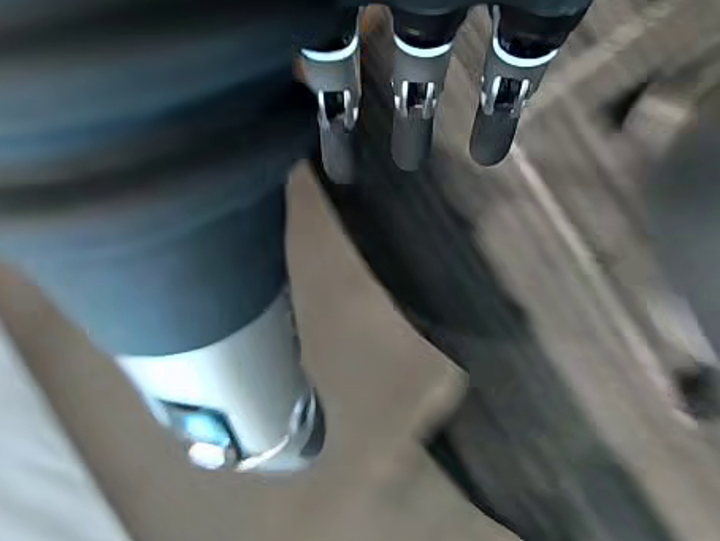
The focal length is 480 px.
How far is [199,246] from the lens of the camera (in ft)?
0.32

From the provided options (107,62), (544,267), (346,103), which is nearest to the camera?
(107,62)

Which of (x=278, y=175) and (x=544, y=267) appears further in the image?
(x=544, y=267)

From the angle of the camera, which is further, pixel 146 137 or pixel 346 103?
pixel 346 103

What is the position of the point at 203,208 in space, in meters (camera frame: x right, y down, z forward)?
(-0.028, -0.011, 0.087)

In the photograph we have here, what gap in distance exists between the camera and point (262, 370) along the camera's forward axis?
0.456 ft

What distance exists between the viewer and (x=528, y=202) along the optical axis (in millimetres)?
615

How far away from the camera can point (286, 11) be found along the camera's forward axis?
2.59 inches

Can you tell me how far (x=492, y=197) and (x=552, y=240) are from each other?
96mm

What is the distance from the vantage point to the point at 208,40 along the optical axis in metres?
0.07

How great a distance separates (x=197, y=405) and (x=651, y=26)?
2.094 feet

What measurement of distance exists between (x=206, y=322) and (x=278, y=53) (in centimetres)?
6.8

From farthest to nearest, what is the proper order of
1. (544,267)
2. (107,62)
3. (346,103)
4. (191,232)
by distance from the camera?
(544,267) → (346,103) → (191,232) → (107,62)

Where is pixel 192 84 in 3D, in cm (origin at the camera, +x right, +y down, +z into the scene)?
(-2.4, -2.7, 7.0)

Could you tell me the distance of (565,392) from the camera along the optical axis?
626 mm

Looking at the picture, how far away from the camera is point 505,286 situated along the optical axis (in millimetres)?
643

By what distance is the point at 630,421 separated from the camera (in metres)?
0.60

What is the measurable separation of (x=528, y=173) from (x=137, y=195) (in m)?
0.60

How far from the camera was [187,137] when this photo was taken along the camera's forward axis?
3.03 inches

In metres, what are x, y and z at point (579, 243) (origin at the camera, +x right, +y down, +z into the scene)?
(0.277, -0.034, 0.594)

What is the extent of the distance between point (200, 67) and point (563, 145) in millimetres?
604

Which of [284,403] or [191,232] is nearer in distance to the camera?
[191,232]

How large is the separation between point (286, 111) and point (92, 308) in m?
0.06
